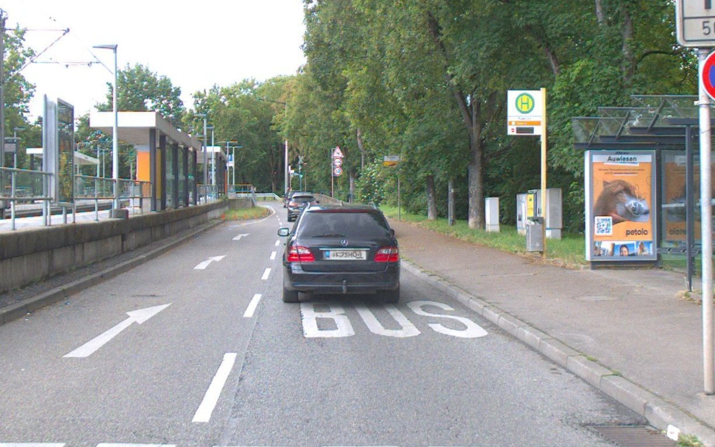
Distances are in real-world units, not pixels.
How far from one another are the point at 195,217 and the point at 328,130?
3915 cm

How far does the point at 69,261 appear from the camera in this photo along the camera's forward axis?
17.2 meters

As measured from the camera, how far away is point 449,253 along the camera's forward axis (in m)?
23.8

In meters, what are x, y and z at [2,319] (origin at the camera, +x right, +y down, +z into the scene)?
(-4.38, 1.12, 11.65)

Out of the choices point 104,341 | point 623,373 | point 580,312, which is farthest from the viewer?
point 580,312

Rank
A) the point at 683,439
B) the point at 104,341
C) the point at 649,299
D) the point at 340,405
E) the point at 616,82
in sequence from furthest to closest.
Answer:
the point at 616,82
the point at 649,299
the point at 104,341
the point at 340,405
the point at 683,439

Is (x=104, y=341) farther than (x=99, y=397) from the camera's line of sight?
Yes

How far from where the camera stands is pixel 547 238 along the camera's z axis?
973 inches

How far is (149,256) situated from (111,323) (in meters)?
11.2

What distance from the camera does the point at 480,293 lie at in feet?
48.1

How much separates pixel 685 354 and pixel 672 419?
2336mm

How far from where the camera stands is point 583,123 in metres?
22.0

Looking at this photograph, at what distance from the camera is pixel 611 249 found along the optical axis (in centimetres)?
1793

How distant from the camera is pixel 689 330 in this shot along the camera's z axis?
33.8 feet

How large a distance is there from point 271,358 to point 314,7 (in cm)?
2481

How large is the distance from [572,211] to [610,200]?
1540 centimetres

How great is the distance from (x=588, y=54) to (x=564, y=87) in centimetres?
106

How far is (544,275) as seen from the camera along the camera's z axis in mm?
17098

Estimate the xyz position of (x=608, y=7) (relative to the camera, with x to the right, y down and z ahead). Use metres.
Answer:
(5.62, -4.62, 20.95)

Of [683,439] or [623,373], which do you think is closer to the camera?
[683,439]

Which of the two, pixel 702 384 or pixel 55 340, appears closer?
pixel 702 384

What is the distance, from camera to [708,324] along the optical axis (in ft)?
34.9

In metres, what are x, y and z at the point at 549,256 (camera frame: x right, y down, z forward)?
(4.14, 0.68, 20.27)
